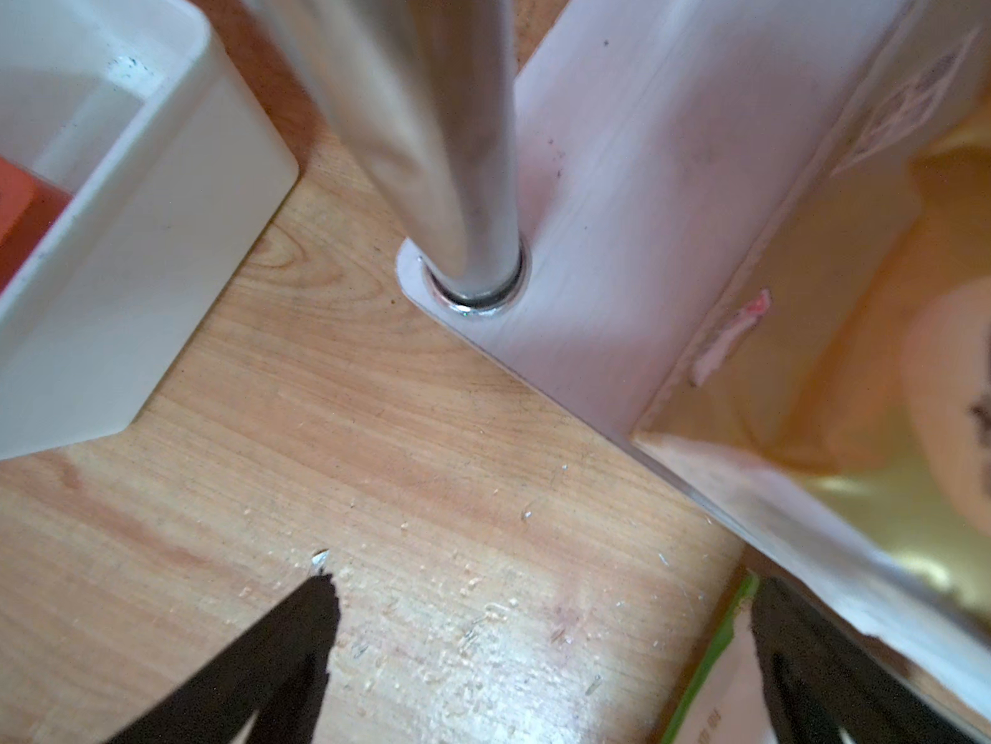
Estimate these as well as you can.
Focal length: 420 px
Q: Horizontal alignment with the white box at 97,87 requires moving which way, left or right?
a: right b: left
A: b
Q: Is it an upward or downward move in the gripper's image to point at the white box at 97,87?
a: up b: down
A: a
